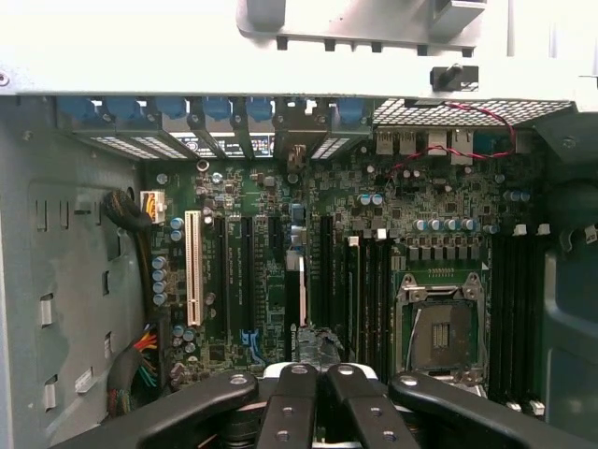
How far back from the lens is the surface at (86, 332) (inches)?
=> 7.9 inches
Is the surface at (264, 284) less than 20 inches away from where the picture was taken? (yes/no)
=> yes
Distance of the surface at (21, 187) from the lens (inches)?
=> 5.9 inches
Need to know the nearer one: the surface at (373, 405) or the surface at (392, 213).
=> the surface at (373, 405)
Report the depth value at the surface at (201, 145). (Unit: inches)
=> 8.8 inches
